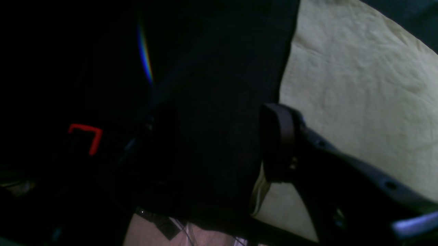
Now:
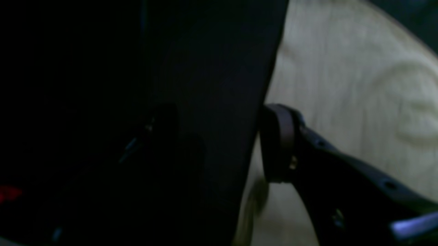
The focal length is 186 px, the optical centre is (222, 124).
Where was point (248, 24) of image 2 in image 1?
[269, 17]
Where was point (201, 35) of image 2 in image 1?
[231, 24]
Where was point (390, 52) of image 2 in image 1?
[387, 43]
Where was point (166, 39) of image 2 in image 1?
[204, 27]
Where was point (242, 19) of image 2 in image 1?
[264, 13]
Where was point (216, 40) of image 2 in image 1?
[243, 28]
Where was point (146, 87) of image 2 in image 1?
[188, 63]
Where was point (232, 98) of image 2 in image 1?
[255, 74]
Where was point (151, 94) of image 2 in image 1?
[191, 68]
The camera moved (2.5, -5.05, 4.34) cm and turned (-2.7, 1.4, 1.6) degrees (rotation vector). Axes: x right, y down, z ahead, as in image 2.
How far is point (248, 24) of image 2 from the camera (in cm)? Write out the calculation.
Same point in image 1: (269, 17)
Lens distortion: small
With the camera's turn undone = (269, 17) rotated by (2.7, -1.4, -1.6) degrees = (262, 4)
Disparity in y = 4 − 24 = -20 px
Pixels from centre = 4 − 124 = -120 px
Depth = (focal length × move down − pixels from centre × move ahead) ÷ disparity = (186 × (-5.05) − (-120) × 4.34) ÷ (-20) = (-939.3 − (-520.8)) ÷ (-20) = -418.5 ÷ (-20) = 20.9 cm
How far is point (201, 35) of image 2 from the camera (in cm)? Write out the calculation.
Same point in image 1: (231, 24)
Lens distortion: small
With the camera's turn undone = (231, 24) rotated by (2.7, -1.4, -1.6) degrees = (224, 12)
Disparity in x = 224 − 201 = 23 px
Pixels from centre = 224 − 222 = 2 px
Depth = (focal length × move right − pixels from centre × move ahead) ÷ disparity = (186 × 2.5 − 2 × 4.34) ÷ 23 = (465 − 8.68) ÷ 23 = 456.32 ÷ 23 = 19.8 cm
